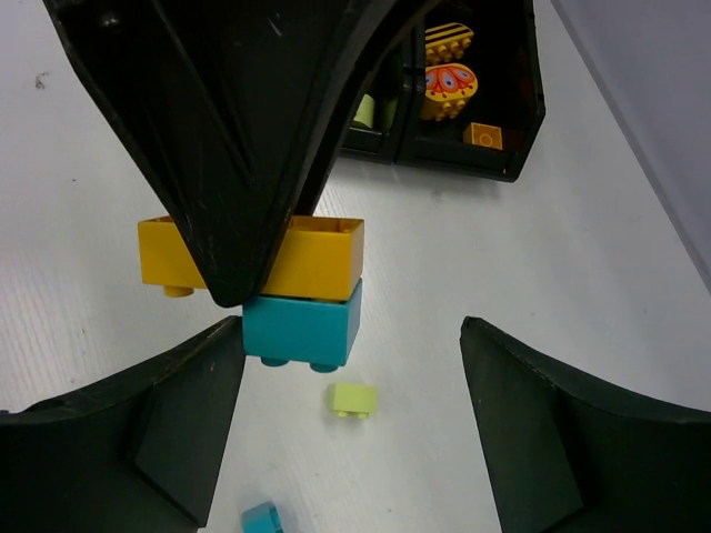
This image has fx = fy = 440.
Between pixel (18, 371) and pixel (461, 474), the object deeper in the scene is pixel (461, 474).
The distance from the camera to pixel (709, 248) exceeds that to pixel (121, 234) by 0.135 meters.
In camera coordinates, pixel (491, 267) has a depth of 0.407 meters.
